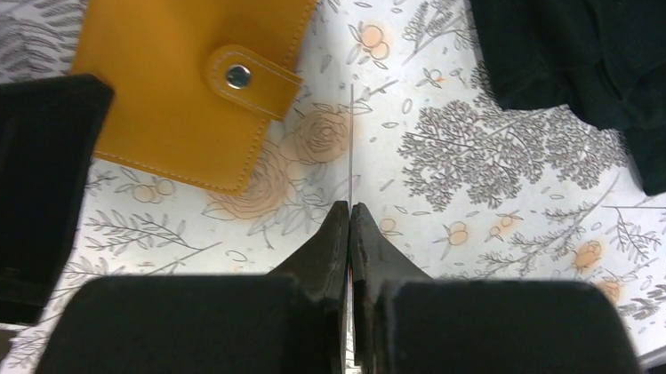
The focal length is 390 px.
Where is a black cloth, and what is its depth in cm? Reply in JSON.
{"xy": [602, 18], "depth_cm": 16.6}
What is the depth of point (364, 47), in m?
0.177
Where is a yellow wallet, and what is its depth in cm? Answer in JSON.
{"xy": [198, 11], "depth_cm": 14.8}
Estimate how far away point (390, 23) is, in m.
0.176
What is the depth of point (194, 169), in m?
0.169
